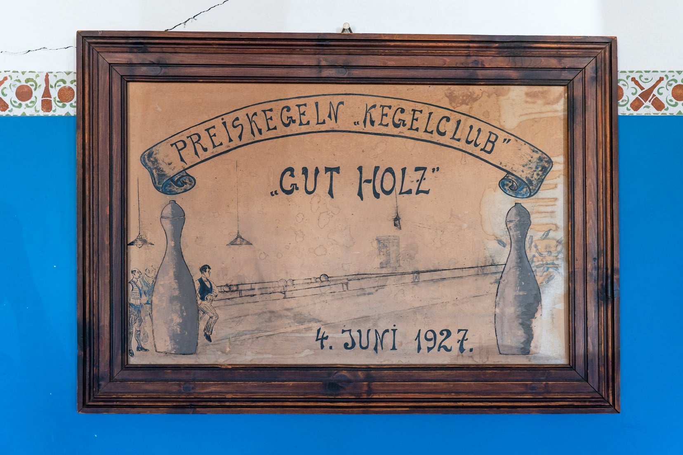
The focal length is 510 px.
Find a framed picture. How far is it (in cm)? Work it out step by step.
Location: (347, 223)
Endpoints: (81, 219), (614, 228)
Apparent size = √((614 − 81)² + (228 − 219)²) = 533 px
Physical size ≈ 99.0 cm
Depth = focal length × physical size / apparent size = 510 × 99.0 / 533 = 94.7 cm
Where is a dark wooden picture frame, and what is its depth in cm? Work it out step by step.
Location: (347, 379)
Endpoints: (81, 215), (617, 232)
Apparent size = √((617 − 81)² + (232 − 215)²) = 536 px
Physical size ≈ 99.0 cm
Depth = focal length × physical size / apparent size = 510 × 99.0 / 536 = 94.2 cm
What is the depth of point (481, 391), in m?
0.935
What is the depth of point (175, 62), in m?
0.934
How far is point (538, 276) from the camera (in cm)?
94.7
